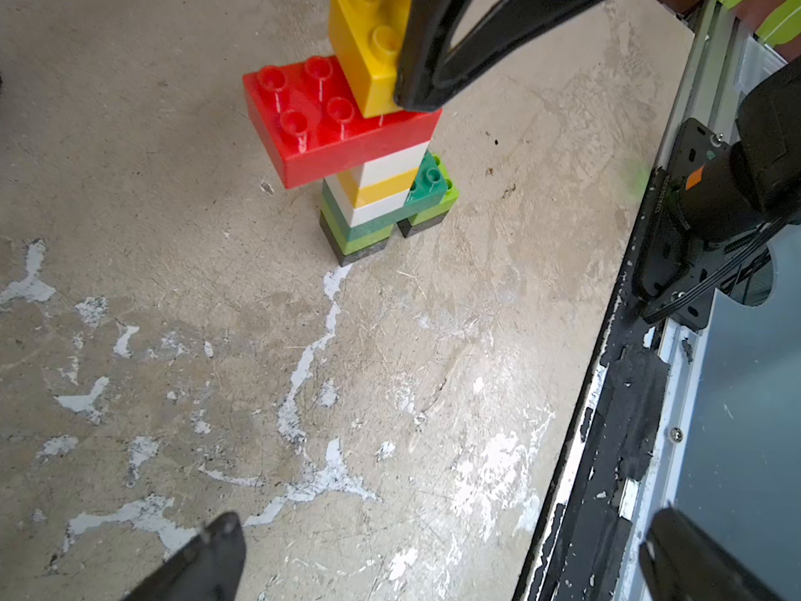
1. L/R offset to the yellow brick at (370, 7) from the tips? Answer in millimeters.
25 millimeters left.
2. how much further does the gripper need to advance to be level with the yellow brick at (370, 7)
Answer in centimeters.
8.8 centimeters.
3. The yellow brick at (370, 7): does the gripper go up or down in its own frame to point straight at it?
Up.
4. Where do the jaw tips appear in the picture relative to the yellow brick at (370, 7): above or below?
Below.
